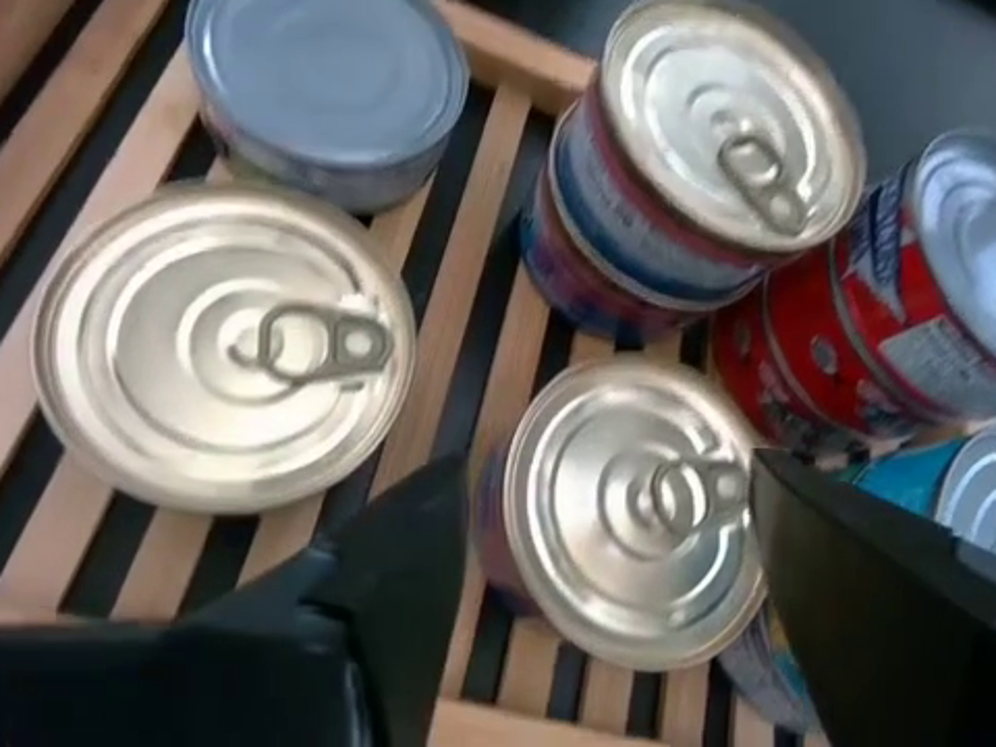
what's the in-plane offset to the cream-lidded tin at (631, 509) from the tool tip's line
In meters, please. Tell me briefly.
Slide 0.017 m right and 0.049 m down.
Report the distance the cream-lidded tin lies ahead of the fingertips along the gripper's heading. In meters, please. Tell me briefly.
0.072 m from the fingertips.
